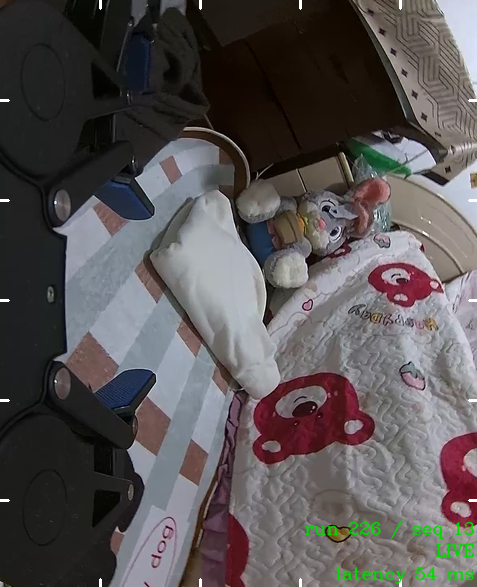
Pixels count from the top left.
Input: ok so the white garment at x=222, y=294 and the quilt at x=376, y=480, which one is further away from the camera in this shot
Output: white garment
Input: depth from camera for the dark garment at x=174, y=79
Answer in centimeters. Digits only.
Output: 38.6
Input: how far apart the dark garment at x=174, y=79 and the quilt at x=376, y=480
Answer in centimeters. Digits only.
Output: 73.1
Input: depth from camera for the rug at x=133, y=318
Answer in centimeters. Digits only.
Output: 43.0
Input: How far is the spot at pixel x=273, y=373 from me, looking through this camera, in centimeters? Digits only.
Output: 65.0
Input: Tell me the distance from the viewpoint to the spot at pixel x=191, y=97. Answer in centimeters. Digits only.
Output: 46.0
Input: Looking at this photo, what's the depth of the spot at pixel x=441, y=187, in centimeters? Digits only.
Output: 106.7
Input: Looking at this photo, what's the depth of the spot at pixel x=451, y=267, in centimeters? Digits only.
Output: 122.6
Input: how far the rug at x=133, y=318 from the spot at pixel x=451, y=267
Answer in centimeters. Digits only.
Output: 145.8
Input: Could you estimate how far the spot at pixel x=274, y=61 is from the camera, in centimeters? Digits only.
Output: 55.6
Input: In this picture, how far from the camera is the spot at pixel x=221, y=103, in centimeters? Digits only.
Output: 65.1
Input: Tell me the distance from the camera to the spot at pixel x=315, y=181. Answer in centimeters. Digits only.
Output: 93.4
